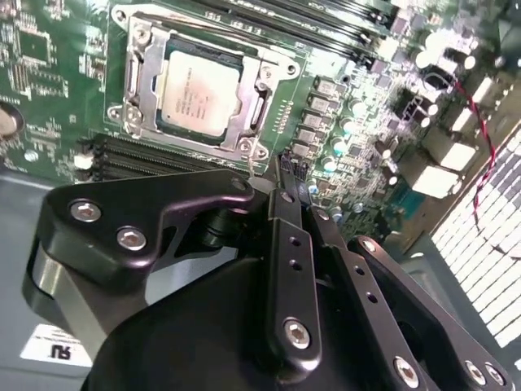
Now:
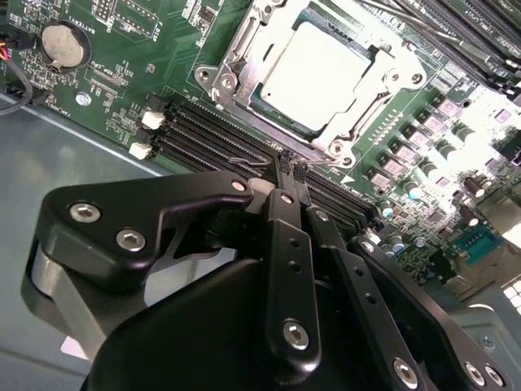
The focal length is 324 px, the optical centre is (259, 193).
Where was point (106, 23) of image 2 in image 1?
[25, 93]
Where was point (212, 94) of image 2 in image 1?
[125, 127]
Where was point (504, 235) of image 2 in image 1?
[413, 187]
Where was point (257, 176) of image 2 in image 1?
hidden
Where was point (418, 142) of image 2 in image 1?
[313, 123]
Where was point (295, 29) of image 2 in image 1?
[168, 59]
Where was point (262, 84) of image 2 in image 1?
[160, 109]
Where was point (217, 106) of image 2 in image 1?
[133, 135]
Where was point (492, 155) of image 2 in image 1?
[389, 117]
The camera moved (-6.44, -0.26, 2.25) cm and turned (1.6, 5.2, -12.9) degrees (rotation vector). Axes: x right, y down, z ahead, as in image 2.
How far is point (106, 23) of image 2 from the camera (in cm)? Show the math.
Same point in image 1: (25, 93)
Lens distortion: small
Without the rotation = (25, 93) rotated by (-1.6, -5.2, 12.9) degrees = (10, 40)
Disparity in x = 10 − 106 = -96 px
Pixels from centre = 10 − 259 = -249 px
Depth = (focal length × move right − pixels from centre × move ahead) / disparity = (324 × (-6.44) − (-249) × 2.25) / (-96) = (-2086.56 − (-560.25)) / (-96) = -1526.31 / (-96) = 15.9 cm
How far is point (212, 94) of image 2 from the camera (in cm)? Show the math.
Same point in image 1: (125, 127)
Lens distortion: small
Without the rotation = (125, 127) rotated by (-1.6, -5.2, 12.9) degrees = (109, 101)
Disparity in x = 109 − 212 = -103 px
Pixels from centre = 109 − 259 = -150 px
Depth = (focal length × move right − pixels from centre × move ahead) / disparity = (324 × (-6.44) − (-150) × 2.25) / (-103) = (-2086.56 − (-337.5)) / (-103) = -1749.06 / (-103) = 17.0 cm
